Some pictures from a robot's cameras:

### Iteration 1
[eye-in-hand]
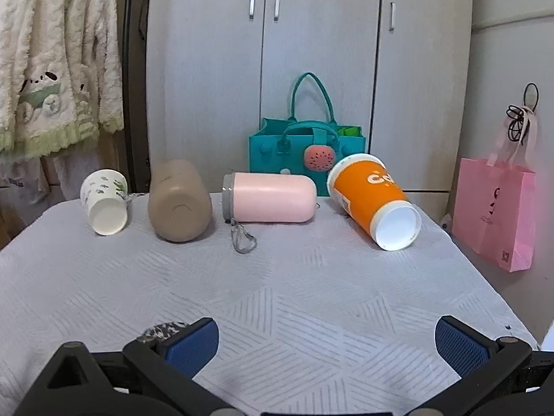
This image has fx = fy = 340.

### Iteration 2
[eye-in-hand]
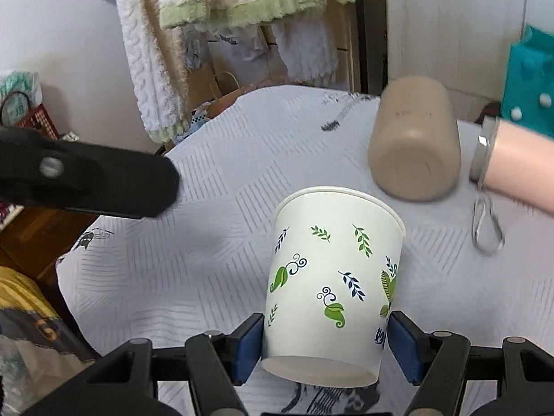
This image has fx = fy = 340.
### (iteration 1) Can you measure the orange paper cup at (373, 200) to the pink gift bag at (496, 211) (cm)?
It comes to 60.8 cm.

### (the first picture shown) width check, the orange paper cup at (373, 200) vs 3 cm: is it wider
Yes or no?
yes

